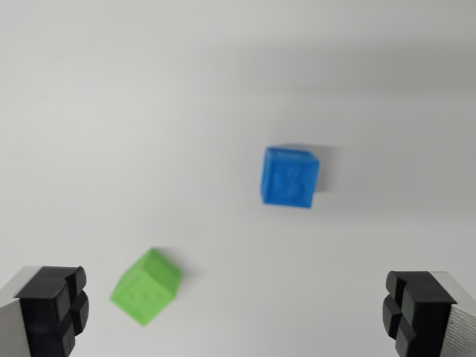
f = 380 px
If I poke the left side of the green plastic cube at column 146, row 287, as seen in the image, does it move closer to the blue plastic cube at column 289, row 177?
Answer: yes
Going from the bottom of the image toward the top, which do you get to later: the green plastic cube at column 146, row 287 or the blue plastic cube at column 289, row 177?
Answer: the blue plastic cube
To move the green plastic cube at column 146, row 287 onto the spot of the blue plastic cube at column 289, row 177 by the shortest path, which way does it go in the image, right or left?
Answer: right
